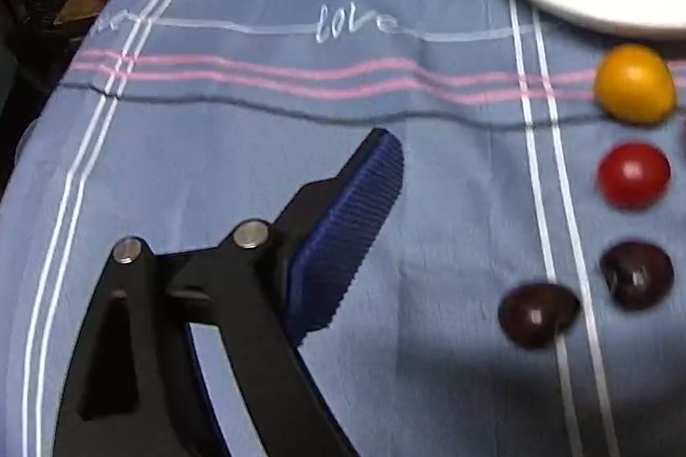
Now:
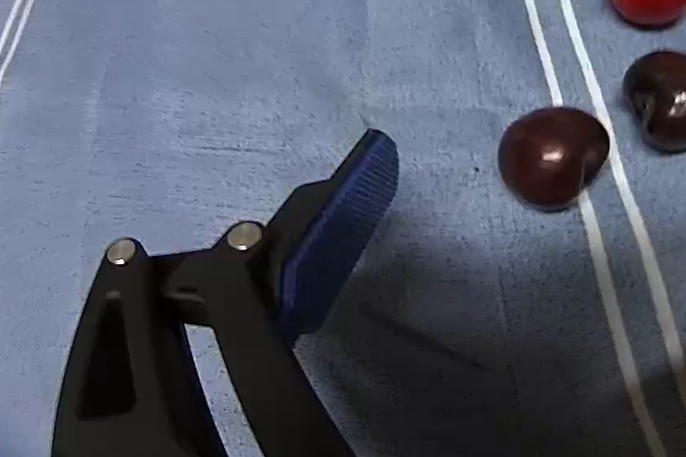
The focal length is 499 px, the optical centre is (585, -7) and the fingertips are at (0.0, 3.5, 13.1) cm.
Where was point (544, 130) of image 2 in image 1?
[530, 301]
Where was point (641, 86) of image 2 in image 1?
[610, 265]
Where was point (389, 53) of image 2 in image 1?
[422, 219]
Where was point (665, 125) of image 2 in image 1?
[626, 295]
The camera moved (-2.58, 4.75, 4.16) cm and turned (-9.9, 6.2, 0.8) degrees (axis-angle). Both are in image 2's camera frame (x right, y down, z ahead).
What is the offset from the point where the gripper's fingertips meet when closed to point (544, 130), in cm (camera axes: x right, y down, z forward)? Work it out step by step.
Same point in image 1: (530, 301)
Lens distortion: too large to triangulate
Estimated depth ≈ 12.9 cm
Right of the camera ≈ -1.1 cm
Down from the camera ≈ 3.7 cm
Offset = (right, down, depth) − fingertips = (-1.1, 3.7, 12.9) − (0.0, 3.5, 13.1) = (-1.1, 0.2, -0.2) cm
Between the fingers? yes
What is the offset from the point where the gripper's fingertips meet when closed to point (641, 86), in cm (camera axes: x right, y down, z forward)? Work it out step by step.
Same point in image 1: (610, 265)
Lens distortion: significant, but it mostly cancels in the depth
Corrected for the turn = (610, 265) rotated by (9.9, -6.2, -0.8) degrees = (559, 162)
Shift in x = 559 − 641 = -82 px
Pixels from centre = 559 − 585 = -26 px
Depth = (focal length × move right − pixels from centre × move ahead) ÷ shift = (499 × (-2.58) − (-26) × 4.16) ÷ (-82) = (-1287.42 − (-108.16)) ÷ (-82) = -1179.26 ÷ (-82) = 14.4 cm
Right of the camera = (x − centre x) × depth ÷ focal length = (641 − 585) × 14.4 ÷ 499 = 1.6 cm
Down from the camera = (y − centre y) × depth ÷ focal length = (86 − (-7)) × 14.4 ÷ 499 = 2.7 cm
Offset = (right, down, depth) − fingertips = (1.6, 2.7, 14.4) − (0.0, 3.5, 13.1) = (1.6, -0.8, 1.3) cm
Between the fingers? maybe
